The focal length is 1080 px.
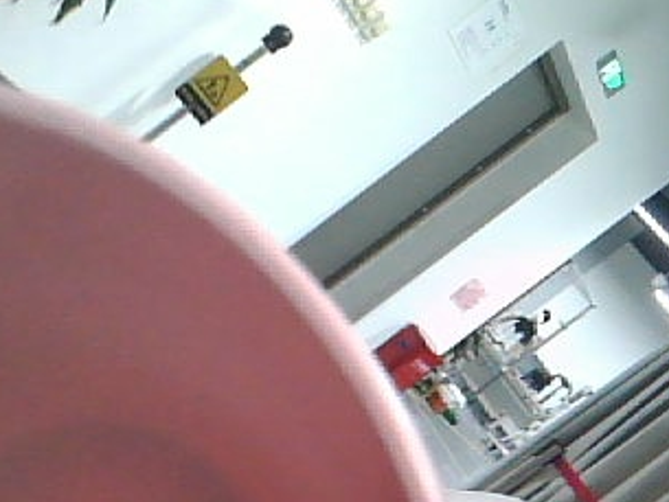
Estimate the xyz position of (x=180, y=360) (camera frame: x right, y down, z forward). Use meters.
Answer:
(-0.021, 0.015, 0.149)

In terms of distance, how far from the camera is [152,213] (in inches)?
4.83

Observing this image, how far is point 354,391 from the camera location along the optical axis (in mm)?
103

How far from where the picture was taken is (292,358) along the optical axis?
133 mm

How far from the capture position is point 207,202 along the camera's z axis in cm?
10.6

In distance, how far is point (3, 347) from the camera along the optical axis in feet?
0.509

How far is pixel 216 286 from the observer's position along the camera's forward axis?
0.133m

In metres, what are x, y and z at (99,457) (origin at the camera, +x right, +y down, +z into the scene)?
(-0.034, 0.030, 0.161)

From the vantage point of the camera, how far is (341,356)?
0.101 m

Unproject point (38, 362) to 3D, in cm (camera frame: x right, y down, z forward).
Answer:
(-4.1, 1.6, 15.7)

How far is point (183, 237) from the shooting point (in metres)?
0.126

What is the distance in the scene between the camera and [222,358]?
144 mm

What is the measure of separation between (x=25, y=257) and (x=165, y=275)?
0.019 m
